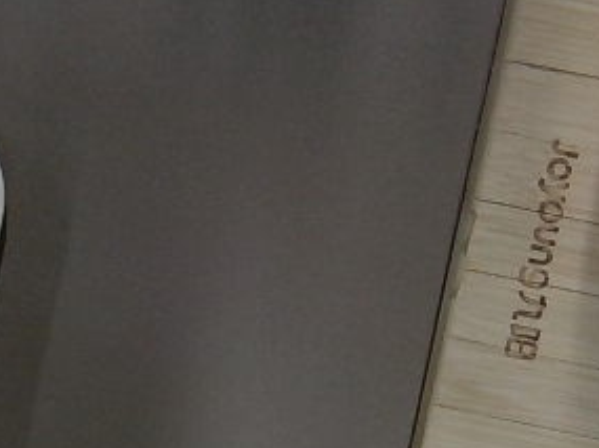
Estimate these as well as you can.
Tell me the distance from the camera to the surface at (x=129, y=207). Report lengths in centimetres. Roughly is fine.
Estimated at 32 cm.
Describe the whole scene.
A smooth, dark grey surface fills most of the view, with a small bit of something white at the left edge. Along the right side is a pale wooden board with thin dark lines across it and a row of brown characters. No gripper fingers can be clearly made out.
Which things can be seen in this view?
A plain dark grey surface, a pale wooden board with dark markings, and a bit of something white at the left edge are in view.
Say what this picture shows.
It shows a smooth dark grey surface beside a light wooden board that has dark, curvy characters marked on it.
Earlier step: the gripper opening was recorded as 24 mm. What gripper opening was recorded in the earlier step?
The gripper opening was recorded as 24 mm.
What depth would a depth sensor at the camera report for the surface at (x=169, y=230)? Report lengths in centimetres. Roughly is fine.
Looks like 32 cm.
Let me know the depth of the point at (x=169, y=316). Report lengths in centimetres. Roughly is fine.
32 cm.
